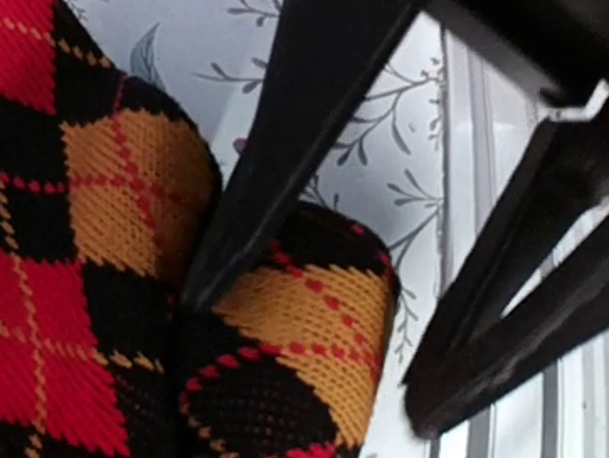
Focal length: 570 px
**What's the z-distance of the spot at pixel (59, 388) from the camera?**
That's 8.9 cm.

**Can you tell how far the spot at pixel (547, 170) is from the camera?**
11.4 cm.

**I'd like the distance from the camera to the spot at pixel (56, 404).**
About 8.8 cm from the camera.

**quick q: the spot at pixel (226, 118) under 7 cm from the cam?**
no

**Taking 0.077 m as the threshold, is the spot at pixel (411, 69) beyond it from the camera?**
yes

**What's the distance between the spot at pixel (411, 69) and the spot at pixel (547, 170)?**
Approximately 9.0 cm.

